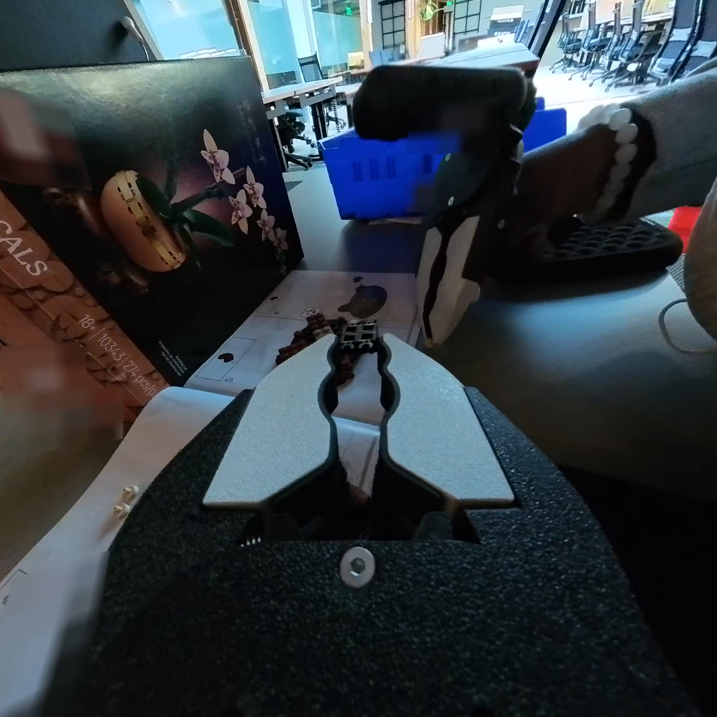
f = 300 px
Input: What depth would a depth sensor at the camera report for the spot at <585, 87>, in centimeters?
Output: The depth is 402.9 cm.
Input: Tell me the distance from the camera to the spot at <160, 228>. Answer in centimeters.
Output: Somewhere near 21.1 cm.
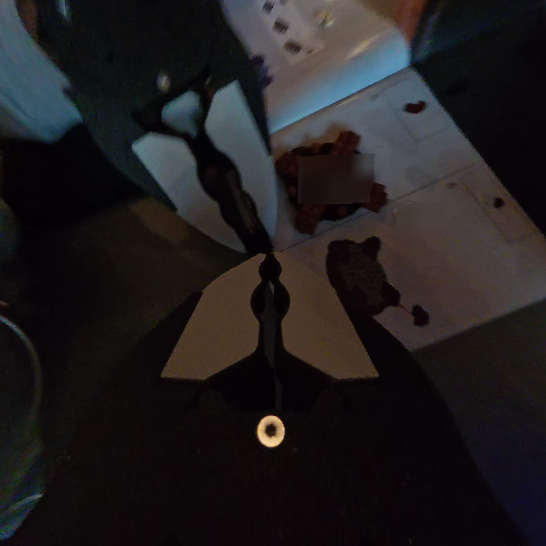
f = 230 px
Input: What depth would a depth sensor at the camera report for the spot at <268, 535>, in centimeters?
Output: The depth is 3.7 cm.
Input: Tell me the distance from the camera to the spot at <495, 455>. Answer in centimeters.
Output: Somewhere near 12.7 cm.
